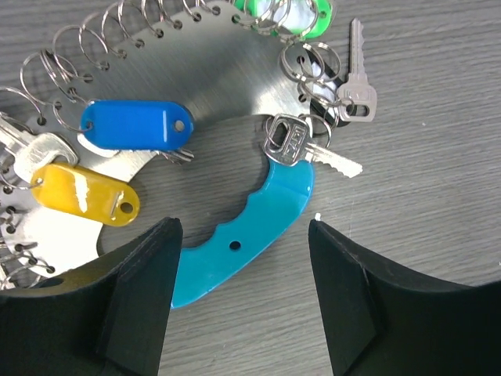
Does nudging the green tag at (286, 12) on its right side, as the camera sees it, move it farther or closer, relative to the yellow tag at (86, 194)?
closer
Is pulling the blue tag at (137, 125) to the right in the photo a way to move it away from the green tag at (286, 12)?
no
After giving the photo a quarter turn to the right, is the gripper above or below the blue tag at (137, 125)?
below
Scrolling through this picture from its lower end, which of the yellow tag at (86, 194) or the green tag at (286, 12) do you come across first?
the yellow tag
